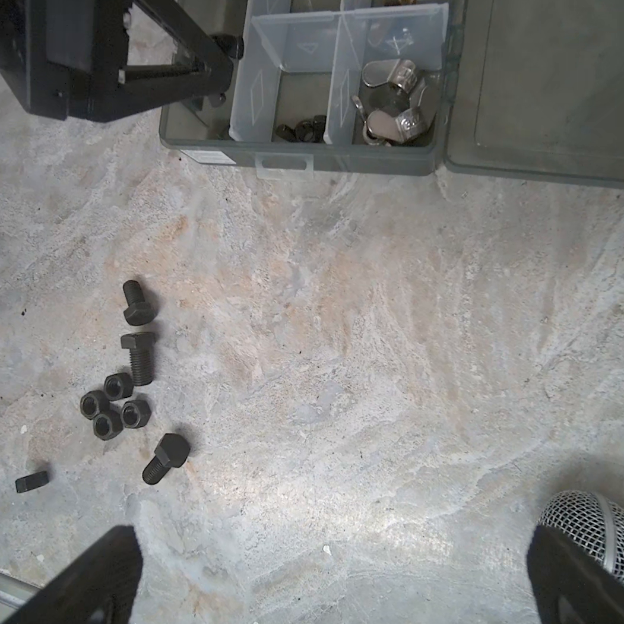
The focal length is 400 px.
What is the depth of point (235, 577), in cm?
31.7
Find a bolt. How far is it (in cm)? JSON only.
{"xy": [170, 453], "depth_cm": 31.4}
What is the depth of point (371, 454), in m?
0.29
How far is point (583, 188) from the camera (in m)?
0.26
